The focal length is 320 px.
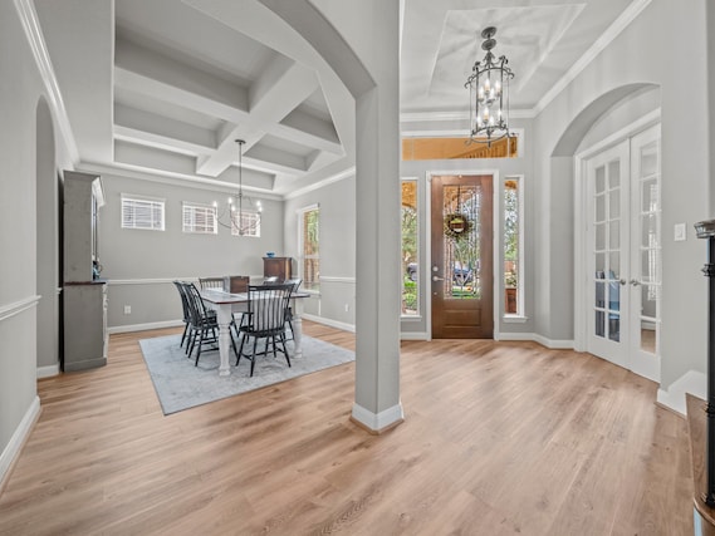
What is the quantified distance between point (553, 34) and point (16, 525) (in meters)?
5.01

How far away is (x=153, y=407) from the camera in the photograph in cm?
255

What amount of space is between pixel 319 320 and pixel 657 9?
5.64m

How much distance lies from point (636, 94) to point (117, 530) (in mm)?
4890

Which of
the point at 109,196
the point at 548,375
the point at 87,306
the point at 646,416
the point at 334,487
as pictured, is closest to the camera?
the point at 334,487

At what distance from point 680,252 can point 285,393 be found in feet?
10.6

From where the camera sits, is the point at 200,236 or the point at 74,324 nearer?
the point at 74,324

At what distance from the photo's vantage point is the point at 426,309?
4.43m

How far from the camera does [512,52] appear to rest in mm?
3251

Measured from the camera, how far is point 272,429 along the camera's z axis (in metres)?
2.15

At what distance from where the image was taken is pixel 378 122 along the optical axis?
6.89ft

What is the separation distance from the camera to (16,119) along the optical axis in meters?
2.07

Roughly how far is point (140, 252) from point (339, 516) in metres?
5.70

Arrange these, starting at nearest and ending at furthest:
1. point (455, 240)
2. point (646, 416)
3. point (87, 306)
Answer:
point (646, 416) < point (87, 306) < point (455, 240)

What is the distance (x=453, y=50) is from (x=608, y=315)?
334 centimetres

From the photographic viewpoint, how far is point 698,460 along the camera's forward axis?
4.27ft

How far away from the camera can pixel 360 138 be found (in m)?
2.22

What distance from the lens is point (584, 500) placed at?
1.43 m

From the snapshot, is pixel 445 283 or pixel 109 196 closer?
pixel 445 283

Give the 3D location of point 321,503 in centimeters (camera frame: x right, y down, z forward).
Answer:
(-16, 109, 147)

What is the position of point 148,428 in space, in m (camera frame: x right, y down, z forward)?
(-1.40, 1.09, 2.22)

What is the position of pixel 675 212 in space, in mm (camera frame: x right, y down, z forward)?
(2373, -410, 2245)
